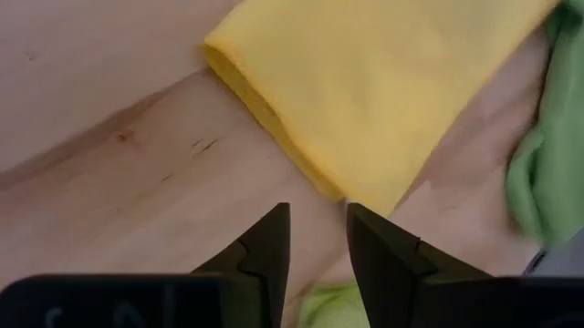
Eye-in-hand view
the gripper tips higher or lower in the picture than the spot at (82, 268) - Higher.
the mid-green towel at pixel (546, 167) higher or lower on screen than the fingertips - Higher.
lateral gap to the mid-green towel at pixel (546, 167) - 9 inches right.
